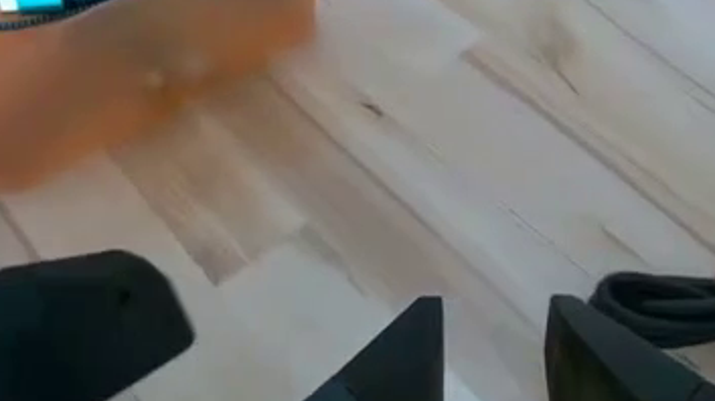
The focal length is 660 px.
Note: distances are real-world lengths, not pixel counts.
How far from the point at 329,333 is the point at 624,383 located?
0.603 ft

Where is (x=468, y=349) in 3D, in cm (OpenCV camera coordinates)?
(4.1, 5.5, 23.9)

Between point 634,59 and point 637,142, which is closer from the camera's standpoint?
point 637,142

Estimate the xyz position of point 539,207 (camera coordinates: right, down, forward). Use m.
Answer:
(0.077, 0.003, 0.270)

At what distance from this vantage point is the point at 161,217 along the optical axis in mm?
281

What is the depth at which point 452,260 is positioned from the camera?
0.260 metres

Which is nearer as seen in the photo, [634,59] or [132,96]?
[132,96]

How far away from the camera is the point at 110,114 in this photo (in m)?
0.289

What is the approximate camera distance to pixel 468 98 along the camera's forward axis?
30.6cm

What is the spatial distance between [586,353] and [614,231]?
0.197 metres

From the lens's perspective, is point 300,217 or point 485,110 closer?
point 300,217

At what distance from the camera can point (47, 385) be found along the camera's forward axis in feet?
0.375

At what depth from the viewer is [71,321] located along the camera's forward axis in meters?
0.121

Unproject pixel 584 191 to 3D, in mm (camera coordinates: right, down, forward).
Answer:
(97, -4, 273)

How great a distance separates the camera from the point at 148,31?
26.7 centimetres

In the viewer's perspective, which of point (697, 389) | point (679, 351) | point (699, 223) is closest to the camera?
point (697, 389)

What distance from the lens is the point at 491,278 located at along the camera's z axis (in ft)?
0.835

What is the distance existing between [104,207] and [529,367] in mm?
182

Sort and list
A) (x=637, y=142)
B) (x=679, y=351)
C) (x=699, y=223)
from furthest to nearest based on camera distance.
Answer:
(x=637, y=142) → (x=699, y=223) → (x=679, y=351)

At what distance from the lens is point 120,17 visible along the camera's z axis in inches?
9.97

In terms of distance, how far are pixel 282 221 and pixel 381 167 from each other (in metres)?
0.048

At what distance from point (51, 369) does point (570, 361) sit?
84 millimetres

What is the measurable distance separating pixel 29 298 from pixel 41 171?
191 mm
